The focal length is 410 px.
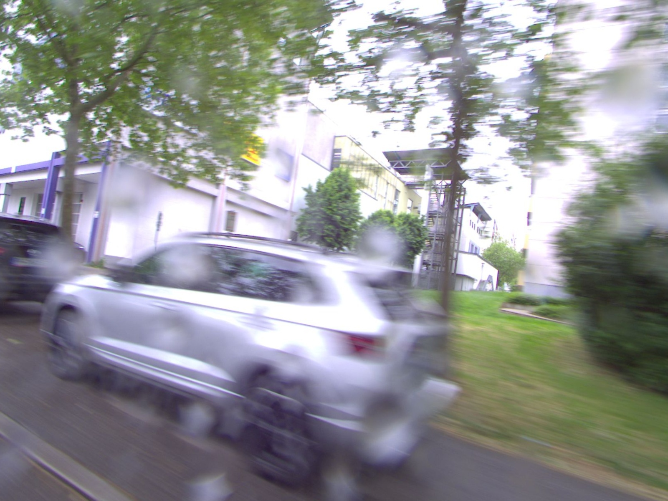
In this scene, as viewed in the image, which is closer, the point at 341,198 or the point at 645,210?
the point at 645,210

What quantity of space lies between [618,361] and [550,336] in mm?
3527

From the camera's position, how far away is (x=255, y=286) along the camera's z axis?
3083 mm

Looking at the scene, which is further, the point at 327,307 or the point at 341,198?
the point at 341,198

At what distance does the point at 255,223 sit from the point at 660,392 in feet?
80.4

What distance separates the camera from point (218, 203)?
25.3 m

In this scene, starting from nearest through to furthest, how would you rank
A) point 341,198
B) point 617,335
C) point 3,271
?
1. point 3,271
2. point 617,335
3. point 341,198

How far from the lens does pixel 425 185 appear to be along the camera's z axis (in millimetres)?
10422

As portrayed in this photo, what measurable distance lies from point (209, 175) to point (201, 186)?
34.2ft

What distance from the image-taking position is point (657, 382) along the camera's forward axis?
7704 mm

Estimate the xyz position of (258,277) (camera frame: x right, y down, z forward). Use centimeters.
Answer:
(-54, 19, 292)

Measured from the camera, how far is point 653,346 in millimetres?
7833

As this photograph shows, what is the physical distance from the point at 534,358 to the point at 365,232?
3012 centimetres

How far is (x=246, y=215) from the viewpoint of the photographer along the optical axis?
28043 mm

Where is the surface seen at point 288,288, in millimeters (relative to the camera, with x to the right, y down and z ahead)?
(-327, 258, 2921)

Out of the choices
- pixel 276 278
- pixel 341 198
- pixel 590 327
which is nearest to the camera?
pixel 276 278

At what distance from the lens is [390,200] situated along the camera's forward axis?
51967 millimetres

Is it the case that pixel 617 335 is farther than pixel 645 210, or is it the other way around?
pixel 645 210

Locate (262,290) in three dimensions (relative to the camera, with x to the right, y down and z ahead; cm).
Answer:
(-53, 28, 302)

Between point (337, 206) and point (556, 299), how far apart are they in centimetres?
1499

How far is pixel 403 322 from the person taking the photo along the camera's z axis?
8.87 feet

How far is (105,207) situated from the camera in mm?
19167

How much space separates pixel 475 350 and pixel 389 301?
6.82m
